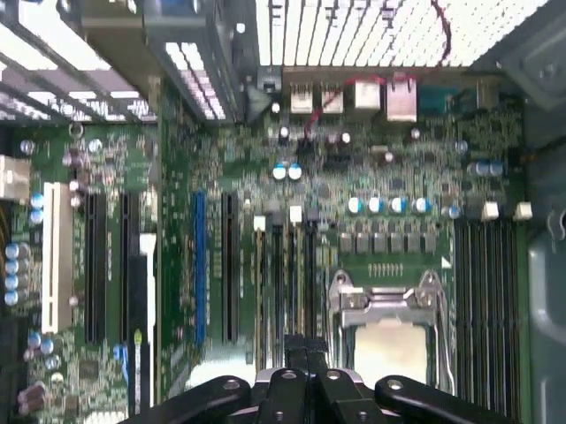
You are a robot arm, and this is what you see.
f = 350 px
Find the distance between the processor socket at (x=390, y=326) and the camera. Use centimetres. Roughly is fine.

About 21 cm

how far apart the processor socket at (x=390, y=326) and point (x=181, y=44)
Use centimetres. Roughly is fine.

About 18 cm

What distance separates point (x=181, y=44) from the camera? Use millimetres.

About 122 mm

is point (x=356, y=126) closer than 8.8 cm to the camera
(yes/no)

No

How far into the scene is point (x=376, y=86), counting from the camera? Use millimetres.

About 192 mm

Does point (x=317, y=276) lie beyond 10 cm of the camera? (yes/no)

Yes

